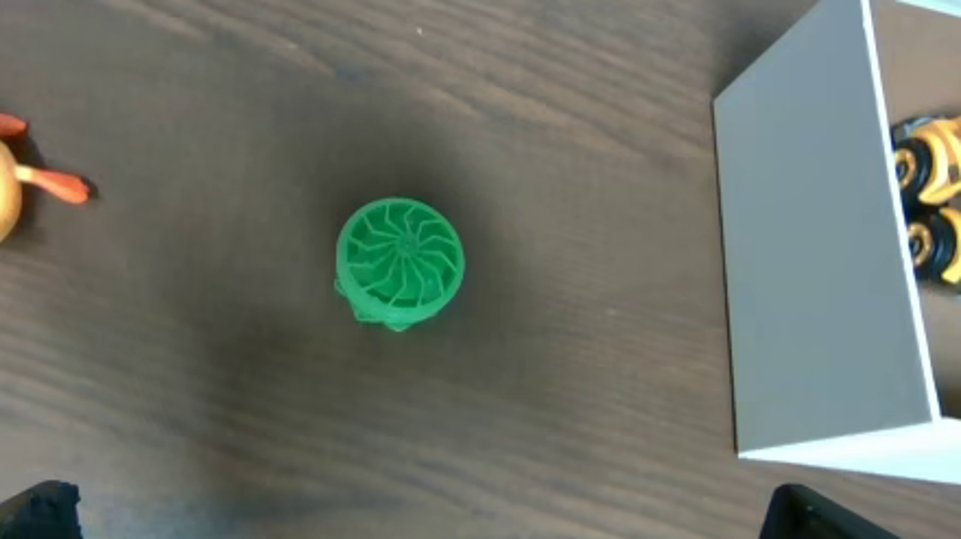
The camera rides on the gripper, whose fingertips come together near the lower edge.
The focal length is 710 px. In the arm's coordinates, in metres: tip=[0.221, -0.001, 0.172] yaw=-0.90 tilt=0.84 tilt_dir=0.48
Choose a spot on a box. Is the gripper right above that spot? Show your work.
Box: at (909, 382)
Where the gripper would land: (301, 535)
Offset right in the picture ≈ 0.185 m
Offset up in the picture ≈ 0.048 m
Picture right, in the arm's axes = (cos(yaw), sin(yaw)) = (cos(-0.90), sin(-0.90)) = (0.622, -0.783)
Picture up, in the arm's axes = (-sin(yaw), cos(yaw)) = (0.783, 0.622)
Move = offset right × picture right + offset up × picture up = 0.185 × (0.622, -0.783) + 0.048 × (0.783, 0.622) = (0.153, -0.115) m
Goal = tip + move = (0.221, -0.001) + (0.153, -0.115) = (0.374, -0.116) m
Distance to move = √(0.153² + (-0.115)²) = 0.191 m
Lined up (within 0.02 m)? 0.191 ≥ 0.02, so no
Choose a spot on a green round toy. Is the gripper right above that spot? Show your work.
Green round toy: at (398, 241)
Where the gripper would land: (301, 535)
Offset right in the picture ≈ 0.029 m
Offset up in the picture ≈ 0.111 m
Picture right, in the arm's axes = (cos(yaw), sin(yaw)) = (cos(-0.90), sin(-0.90)) = (0.622, -0.783)
Picture up, in the arm's axes = (-sin(yaw), cos(yaw)) = (0.783, 0.622)
Move = offset right × picture right + offset up × picture up = 0.029 × (0.622, -0.783) + 0.111 × (0.783, 0.622) = (0.105, 0.046) m
Goal = tip + move = (0.221, -0.001) + (0.105, 0.046) = (0.326, 0.045) m
Distance to move = √(0.105² + 0.046²) = 0.115 m
Lined up (within 0.02 m)? 0.115 ≥ 0.02, so no
